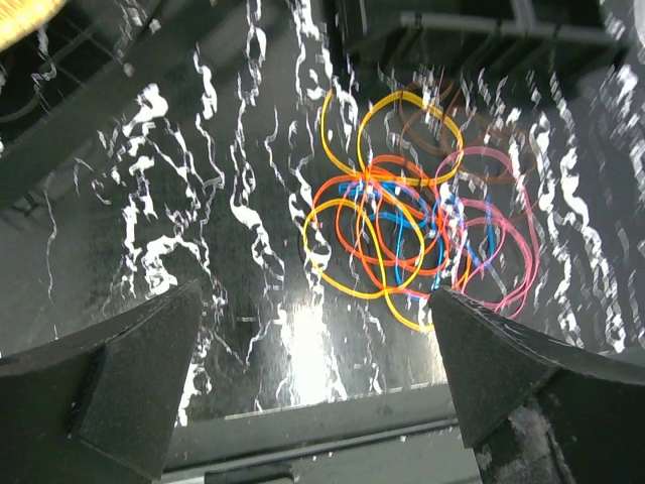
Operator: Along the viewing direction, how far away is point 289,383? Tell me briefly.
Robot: The camera is 0.347 metres from point 289,383.
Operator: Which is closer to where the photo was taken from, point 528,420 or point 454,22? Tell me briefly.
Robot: Pretty sure it's point 528,420.
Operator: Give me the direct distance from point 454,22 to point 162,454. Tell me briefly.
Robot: Looks like 0.411 metres.
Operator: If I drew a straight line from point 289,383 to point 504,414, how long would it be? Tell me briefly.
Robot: It comes to 0.275 metres.
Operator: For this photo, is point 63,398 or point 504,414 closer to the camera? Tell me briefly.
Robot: It looks like point 63,398 is nearer.
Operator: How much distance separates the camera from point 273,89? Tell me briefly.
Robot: Somewhere near 0.397 metres.
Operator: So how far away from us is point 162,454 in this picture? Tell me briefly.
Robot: About 0.112 metres.
